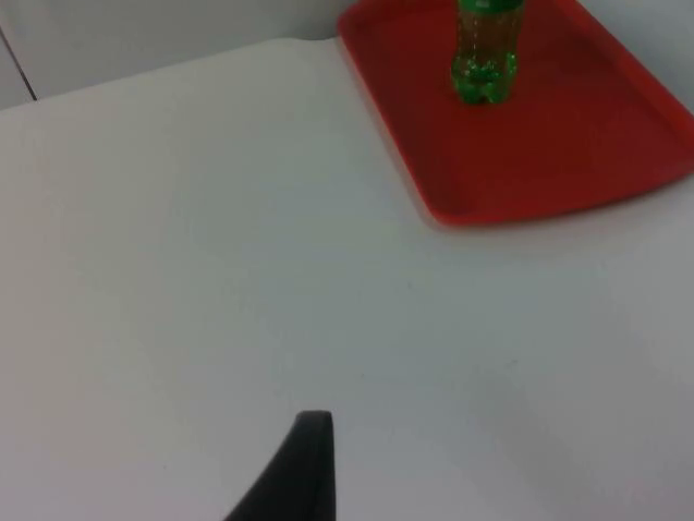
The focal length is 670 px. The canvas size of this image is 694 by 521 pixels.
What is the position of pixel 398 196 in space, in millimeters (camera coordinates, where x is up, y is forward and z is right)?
(55, 576, 44)

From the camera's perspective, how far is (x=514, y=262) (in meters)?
0.519

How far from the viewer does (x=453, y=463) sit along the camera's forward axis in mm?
414

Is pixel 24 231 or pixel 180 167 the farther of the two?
pixel 180 167

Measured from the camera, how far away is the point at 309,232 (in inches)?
21.86

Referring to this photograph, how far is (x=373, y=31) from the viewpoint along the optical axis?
74.7 cm

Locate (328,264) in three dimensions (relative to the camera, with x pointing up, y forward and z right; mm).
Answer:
(-3, 530, -15)

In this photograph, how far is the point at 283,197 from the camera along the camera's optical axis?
1.921ft

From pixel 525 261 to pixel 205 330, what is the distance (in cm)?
25.0

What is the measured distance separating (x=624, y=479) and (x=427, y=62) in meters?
0.458

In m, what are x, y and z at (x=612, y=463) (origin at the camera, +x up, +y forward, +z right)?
(-0.124, 0.407, 0.162)

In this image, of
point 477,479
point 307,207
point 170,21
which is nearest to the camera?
point 477,479

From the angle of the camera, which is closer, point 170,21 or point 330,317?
point 330,317

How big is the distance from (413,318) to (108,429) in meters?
0.223

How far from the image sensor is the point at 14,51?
2.172ft

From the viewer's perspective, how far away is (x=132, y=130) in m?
0.664

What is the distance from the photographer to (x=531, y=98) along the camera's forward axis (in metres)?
0.648

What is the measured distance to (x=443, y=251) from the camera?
1.744 ft

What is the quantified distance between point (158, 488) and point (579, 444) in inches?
10.36

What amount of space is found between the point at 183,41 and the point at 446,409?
19.33 inches

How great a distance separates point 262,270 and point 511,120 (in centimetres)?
27.9

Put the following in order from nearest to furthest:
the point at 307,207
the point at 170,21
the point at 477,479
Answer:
the point at 477,479 → the point at 307,207 → the point at 170,21
